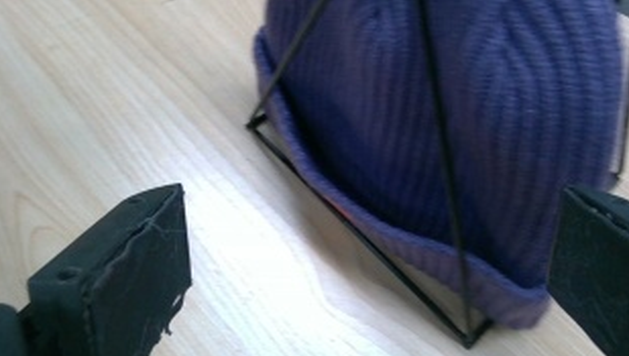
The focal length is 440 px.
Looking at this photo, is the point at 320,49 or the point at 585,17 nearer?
the point at 585,17

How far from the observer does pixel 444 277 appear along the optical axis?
0.209 meters

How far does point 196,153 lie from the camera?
289mm

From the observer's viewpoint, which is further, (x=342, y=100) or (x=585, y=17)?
(x=342, y=100)

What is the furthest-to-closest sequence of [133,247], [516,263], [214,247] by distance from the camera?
[214,247] > [516,263] > [133,247]

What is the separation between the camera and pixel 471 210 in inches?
7.23

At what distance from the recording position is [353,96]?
0.201 m

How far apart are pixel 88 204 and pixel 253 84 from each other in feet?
0.444

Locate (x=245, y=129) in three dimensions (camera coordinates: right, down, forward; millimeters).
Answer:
(-46, -33, 301)

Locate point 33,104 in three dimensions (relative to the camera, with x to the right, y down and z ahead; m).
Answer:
(-0.193, -0.050, 0.309)

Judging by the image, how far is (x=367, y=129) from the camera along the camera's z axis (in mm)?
204

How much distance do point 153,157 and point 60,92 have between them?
0.309 ft

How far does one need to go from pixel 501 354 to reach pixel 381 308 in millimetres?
64

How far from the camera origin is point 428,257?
20.2cm

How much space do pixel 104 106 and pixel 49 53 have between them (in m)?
0.075

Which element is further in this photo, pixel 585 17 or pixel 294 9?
pixel 294 9

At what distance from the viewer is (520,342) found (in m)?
0.224

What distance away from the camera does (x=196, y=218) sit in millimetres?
263

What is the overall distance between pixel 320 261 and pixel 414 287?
0.175 feet

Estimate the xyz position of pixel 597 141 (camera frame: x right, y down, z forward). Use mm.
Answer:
(91, -12, 138)

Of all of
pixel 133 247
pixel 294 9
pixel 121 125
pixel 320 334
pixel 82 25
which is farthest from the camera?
pixel 82 25

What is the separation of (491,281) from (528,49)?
0.099m

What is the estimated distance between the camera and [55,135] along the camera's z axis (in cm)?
29.5
